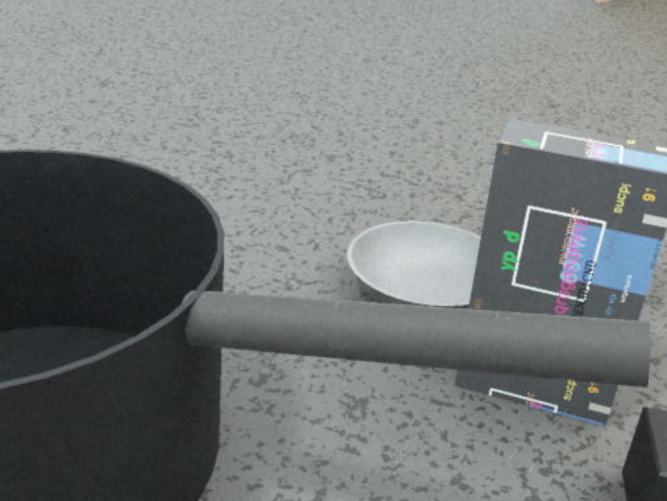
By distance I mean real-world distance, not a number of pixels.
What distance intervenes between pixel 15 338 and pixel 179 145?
12.21 inches

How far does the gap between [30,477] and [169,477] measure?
0.066 metres

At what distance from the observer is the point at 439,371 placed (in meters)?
0.460

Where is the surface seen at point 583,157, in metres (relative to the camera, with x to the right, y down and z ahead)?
(0.117, -0.044, 0.362)

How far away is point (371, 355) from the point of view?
282 mm

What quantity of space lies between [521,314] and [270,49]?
81.8 cm

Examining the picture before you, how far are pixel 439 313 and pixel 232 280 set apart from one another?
276mm

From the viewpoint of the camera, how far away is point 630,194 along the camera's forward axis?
362 millimetres

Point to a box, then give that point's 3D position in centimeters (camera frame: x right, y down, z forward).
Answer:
(570, 243), at (11.8, -0.4, 38.4)

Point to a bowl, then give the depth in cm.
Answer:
(415, 263), 55.6 cm

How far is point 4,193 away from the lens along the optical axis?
0.423 meters

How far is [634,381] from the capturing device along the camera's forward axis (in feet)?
0.831

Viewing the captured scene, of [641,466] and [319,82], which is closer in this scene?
[641,466]

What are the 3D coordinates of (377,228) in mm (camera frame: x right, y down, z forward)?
(31, -15, 551)

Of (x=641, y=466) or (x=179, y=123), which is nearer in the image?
(x=641, y=466)

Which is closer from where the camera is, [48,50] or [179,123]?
[179,123]

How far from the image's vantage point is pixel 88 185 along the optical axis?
42.4 cm

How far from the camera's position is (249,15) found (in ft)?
3.851

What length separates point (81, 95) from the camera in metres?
0.823
